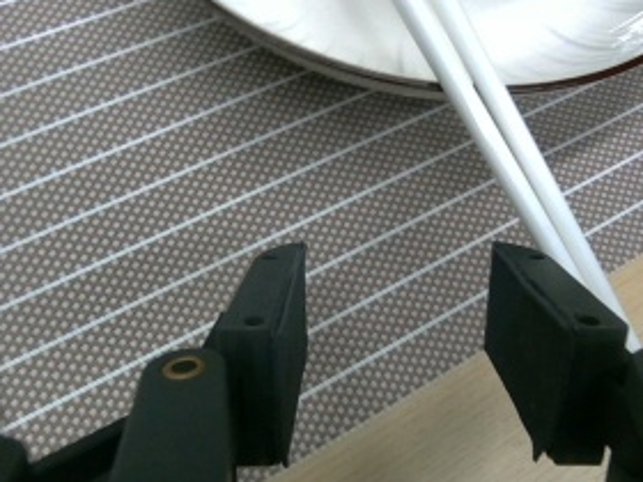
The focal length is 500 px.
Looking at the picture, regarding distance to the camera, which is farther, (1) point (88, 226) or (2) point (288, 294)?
(1) point (88, 226)

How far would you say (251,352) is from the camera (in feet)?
0.231

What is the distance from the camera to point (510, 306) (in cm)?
8.5

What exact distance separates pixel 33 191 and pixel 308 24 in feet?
0.265

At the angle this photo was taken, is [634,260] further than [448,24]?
Yes

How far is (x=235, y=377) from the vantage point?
0.072 metres

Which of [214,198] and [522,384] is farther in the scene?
[214,198]

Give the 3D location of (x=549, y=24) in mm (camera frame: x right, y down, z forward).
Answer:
(65, -62, 137)

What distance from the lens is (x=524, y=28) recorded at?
13.7 centimetres

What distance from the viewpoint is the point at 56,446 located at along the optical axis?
112 millimetres

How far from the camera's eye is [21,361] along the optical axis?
0.117m

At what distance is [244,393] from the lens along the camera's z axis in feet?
0.236

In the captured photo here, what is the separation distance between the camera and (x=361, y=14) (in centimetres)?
13.7

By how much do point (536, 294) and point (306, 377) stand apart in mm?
62

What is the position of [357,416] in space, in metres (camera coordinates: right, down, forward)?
(0.009, 0.042, 0.118)

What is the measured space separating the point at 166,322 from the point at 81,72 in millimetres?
70

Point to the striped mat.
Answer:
[104,182]

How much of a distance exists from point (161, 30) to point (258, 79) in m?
0.029
